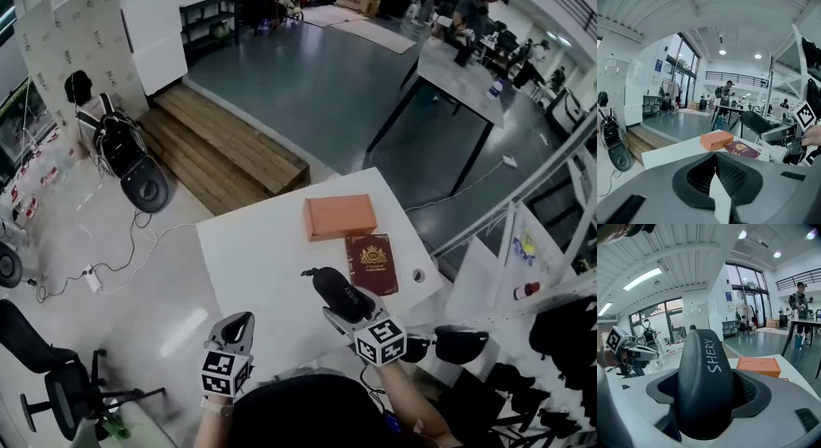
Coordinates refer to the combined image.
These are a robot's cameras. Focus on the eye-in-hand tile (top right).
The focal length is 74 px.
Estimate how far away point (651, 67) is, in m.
1.883
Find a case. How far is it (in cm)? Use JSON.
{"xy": [717, 140], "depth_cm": 51.9}
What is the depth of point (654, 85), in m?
2.230
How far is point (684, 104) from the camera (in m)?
4.917
